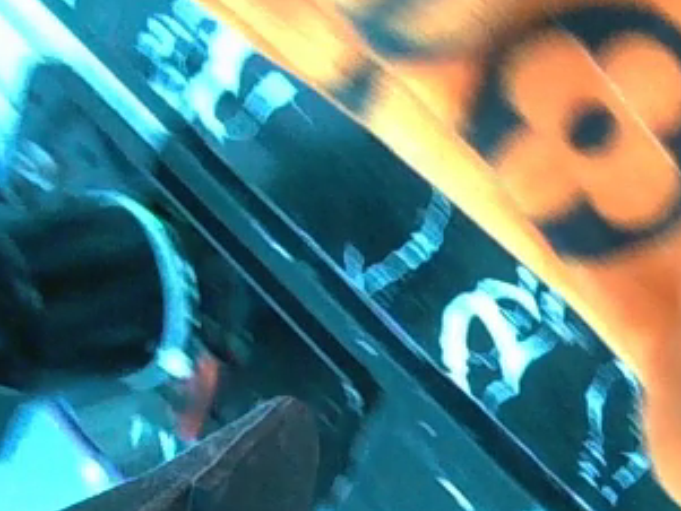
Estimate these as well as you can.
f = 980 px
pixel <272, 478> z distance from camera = 5 inches
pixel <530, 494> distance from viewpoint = 10 inches
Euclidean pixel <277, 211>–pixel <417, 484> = 4 inches
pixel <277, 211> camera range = 13 inches
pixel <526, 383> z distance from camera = 10 inches
